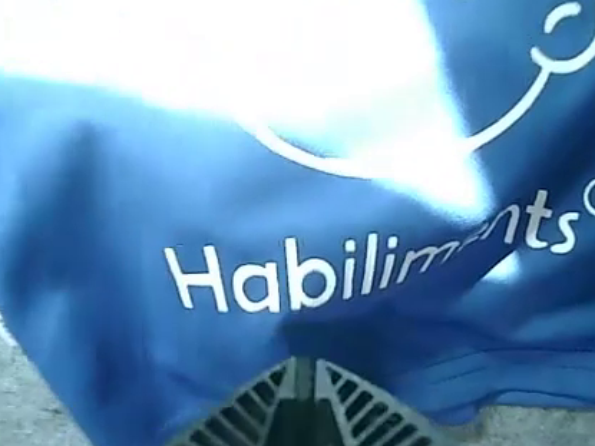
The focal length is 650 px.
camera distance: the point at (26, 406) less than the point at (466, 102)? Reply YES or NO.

NO

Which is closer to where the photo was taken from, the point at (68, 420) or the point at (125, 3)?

the point at (125, 3)

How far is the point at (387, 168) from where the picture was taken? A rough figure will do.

17 centimeters

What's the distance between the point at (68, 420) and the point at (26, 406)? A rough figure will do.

2 centimeters

